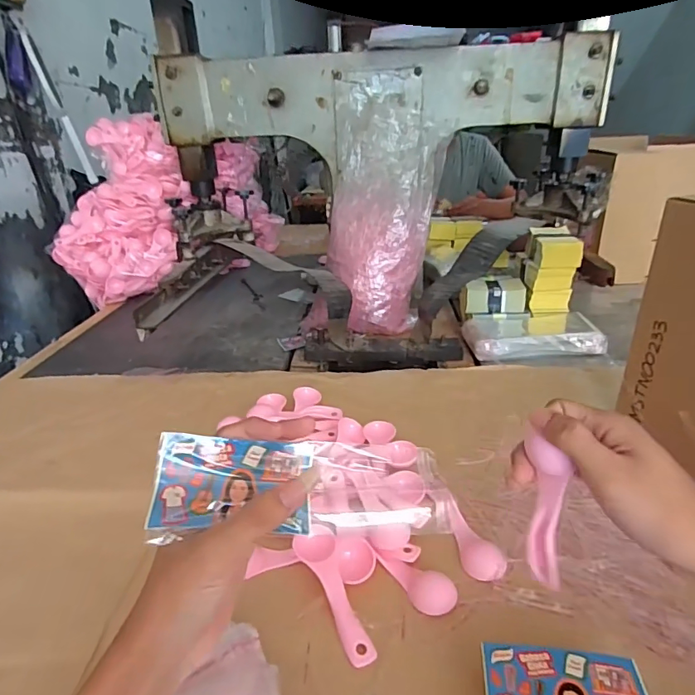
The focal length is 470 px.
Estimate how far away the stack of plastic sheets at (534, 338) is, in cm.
72.9
